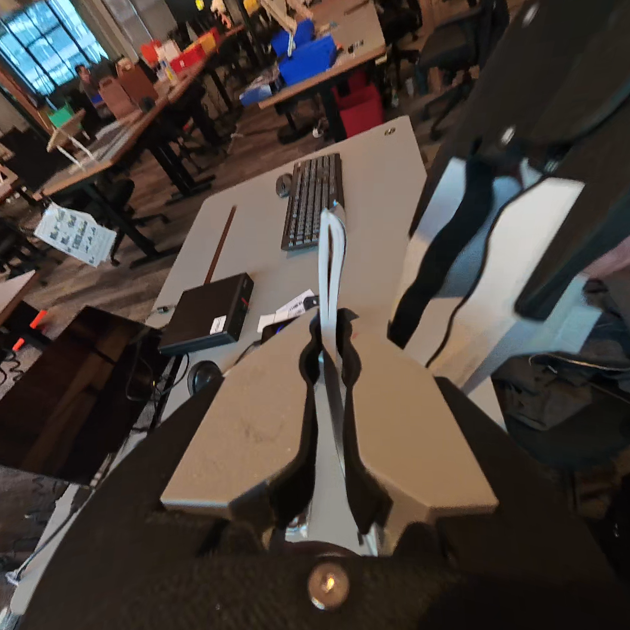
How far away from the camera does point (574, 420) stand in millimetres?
622

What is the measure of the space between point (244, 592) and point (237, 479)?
2.2 centimetres

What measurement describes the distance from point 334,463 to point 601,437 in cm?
51.1

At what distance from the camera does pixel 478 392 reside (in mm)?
439

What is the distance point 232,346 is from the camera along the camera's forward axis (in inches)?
28.06

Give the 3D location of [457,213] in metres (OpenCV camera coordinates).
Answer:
(0.062, -0.043, 0.151)

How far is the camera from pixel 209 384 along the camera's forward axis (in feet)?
0.304

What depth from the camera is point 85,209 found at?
116.96 inches

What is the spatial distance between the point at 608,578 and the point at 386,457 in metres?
0.039

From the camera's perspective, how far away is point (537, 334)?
0.418 feet

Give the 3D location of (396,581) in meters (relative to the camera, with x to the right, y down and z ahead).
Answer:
(0.012, 0.039, 0.046)

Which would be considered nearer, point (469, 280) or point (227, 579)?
point (227, 579)

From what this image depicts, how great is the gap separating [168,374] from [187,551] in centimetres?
77.1

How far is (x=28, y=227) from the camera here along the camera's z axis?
15.440ft

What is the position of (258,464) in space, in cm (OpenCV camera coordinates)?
(-1.2, 3.1, 7.0)

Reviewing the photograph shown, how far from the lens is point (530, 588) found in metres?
0.047

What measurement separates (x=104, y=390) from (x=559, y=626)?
0.800m

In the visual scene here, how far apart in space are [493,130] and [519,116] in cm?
1.2

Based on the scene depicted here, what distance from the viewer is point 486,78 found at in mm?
146
